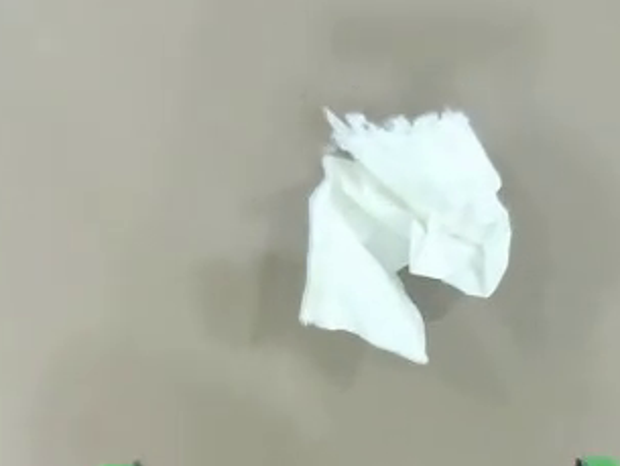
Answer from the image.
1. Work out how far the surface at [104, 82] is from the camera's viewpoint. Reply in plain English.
The depth is 29.7cm.
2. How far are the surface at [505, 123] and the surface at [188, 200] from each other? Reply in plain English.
Around 13.0cm, point to point.
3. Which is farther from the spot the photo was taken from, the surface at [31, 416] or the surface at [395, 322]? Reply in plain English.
My answer is the surface at [31, 416].
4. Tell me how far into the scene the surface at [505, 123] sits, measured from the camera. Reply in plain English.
About 28.2cm from the camera.
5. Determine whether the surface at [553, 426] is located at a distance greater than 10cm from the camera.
Yes
